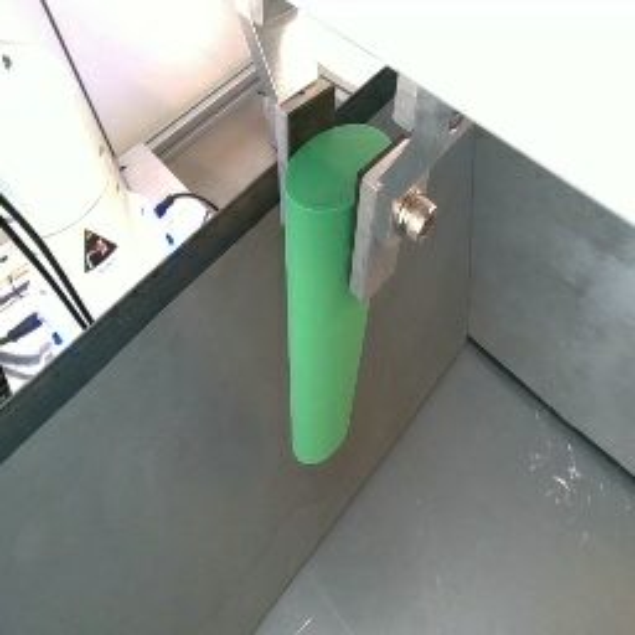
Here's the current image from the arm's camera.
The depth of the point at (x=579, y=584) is 32.4 centimeters.
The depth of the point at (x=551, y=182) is 37.6 centimeters.
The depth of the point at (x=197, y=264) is 31.4 centimeters.
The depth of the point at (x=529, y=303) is 39.3 centimeters.
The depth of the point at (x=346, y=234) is 13.8 centimeters.
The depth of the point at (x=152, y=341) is 28.6 centimeters.
